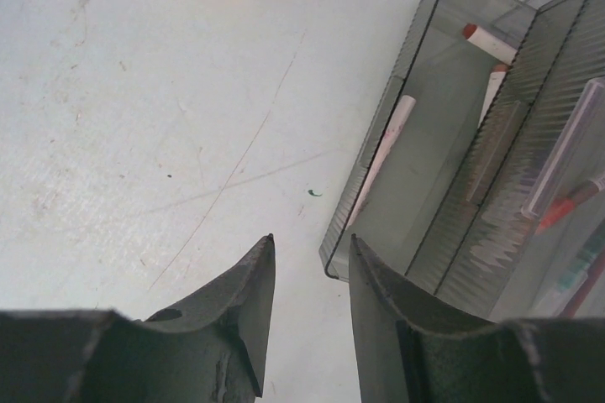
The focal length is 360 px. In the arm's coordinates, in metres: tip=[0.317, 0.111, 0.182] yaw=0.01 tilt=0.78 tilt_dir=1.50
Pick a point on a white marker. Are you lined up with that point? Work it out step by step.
White marker: pixel (476, 35)
Spot straight below the gripper: (296, 199)
Offset right in the image ≈ 0.147 m
Offset up in the image ≈ 0.137 m
Image right, in the arm's axes = (cos(yaw), sin(yaw)) = (cos(0.01), sin(0.01)) = (1.000, 0.010)
Image up, in the arm's axes = (-sin(yaw), cos(yaw)) = (-0.010, 1.000)
Move = offset right · image right + offset up · image up = 0.147 · (1.000, 0.010) + 0.137 · (-0.010, 1.000) = (0.146, 0.138) m
Target = tip + move = (0.317, 0.111) + (0.146, 0.138) = (0.463, 0.249) m
Length of the move = √(0.146² + 0.138²) = 0.201 m
Lined up (within 0.02 m)? 0.201 ≥ 0.02, so no
